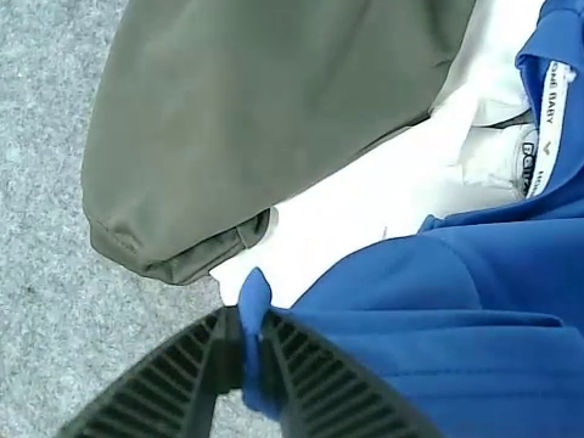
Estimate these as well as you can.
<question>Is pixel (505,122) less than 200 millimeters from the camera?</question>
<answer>No</answer>
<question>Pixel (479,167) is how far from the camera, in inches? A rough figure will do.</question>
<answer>9 inches</answer>
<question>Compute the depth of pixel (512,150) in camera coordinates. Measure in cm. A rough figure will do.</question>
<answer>23 centimeters</answer>
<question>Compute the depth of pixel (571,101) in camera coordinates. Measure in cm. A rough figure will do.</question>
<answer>22 centimeters</answer>
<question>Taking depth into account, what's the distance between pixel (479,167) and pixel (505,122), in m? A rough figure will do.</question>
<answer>0.03 meters</answer>
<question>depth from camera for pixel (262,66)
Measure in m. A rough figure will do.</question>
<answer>0.23 meters</answer>
